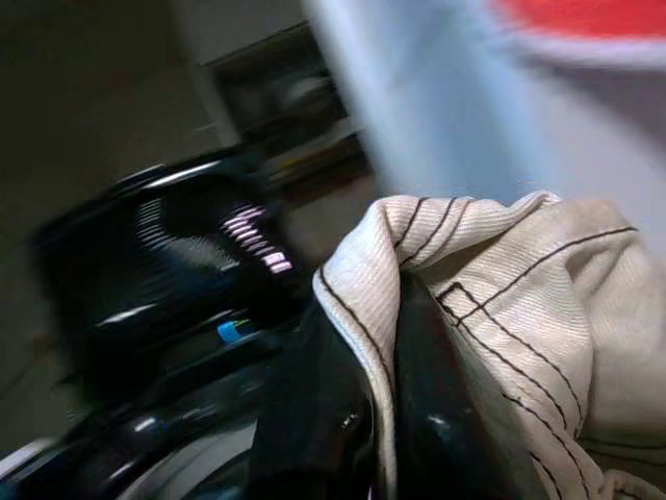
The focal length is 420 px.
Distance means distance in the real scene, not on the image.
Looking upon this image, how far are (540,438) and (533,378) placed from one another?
0.47 inches

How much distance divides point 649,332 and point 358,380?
0.08 metres

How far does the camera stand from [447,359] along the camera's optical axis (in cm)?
6.2

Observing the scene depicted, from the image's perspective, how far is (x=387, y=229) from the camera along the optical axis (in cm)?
8.3

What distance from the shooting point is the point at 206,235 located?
2.689 ft

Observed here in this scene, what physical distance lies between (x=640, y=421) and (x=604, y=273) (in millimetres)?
34

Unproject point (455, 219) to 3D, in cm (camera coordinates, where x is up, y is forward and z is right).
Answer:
(0.6, 9.2, 2.7)

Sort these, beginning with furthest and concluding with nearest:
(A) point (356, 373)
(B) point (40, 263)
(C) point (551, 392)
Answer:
(B) point (40, 263), (C) point (551, 392), (A) point (356, 373)

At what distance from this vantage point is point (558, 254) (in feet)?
0.31

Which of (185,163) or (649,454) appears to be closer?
(649,454)

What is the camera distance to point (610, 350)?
0.10 m

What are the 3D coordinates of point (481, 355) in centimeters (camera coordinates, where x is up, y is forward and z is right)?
(-2.3, 8.9, 3.1)

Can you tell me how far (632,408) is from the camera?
0.10m

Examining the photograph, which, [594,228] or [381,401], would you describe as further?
[594,228]

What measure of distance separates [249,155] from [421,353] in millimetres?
854

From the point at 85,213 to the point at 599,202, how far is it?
0.93 m

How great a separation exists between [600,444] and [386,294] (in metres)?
0.07

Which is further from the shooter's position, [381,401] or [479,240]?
[479,240]

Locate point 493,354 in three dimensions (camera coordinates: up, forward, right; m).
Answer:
(-0.023, 0.088, 0.034)

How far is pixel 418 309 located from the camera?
72 mm

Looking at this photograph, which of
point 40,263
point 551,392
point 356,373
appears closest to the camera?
point 356,373

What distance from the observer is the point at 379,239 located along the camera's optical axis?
0.252 feet

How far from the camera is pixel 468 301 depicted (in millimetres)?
95
